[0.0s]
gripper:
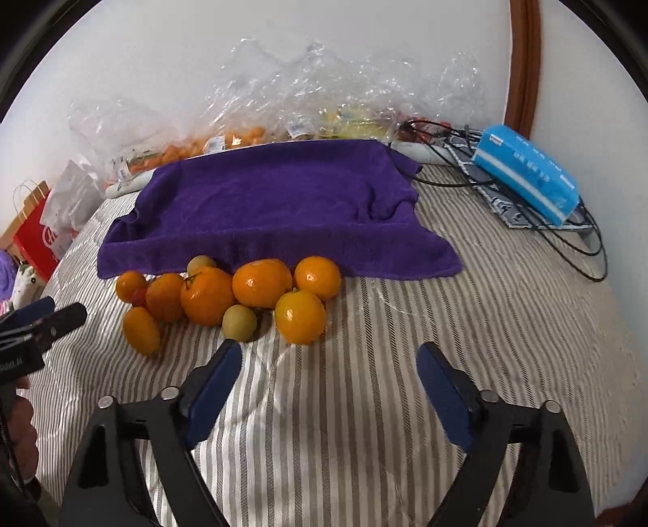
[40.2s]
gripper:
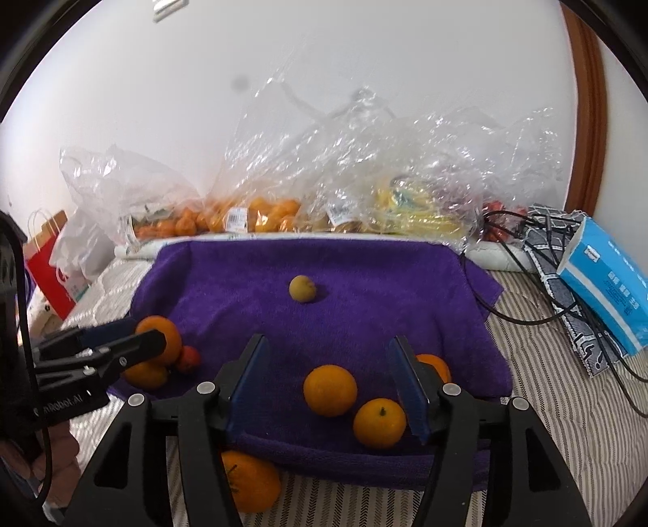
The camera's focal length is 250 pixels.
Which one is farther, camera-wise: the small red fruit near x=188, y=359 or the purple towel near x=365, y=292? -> That's the purple towel.
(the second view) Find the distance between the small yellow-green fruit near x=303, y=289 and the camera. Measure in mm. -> Its depth is about 232 millimetres.
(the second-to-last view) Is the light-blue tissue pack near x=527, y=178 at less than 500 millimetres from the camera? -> yes
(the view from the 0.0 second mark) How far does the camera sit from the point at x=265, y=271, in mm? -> Around 165 millimetres.
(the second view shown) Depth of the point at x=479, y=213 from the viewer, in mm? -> Looks like 204 millimetres.
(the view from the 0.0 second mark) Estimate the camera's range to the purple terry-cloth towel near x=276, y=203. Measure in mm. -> 268 millimetres, roughly.
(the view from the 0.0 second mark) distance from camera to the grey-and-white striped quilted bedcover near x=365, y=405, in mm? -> The camera is 134 millimetres from the grey-and-white striped quilted bedcover near x=365, y=405.
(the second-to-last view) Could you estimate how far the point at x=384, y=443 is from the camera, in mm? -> Roughly 118 millimetres.
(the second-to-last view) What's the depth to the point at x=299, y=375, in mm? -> Close to 149 millimetres.
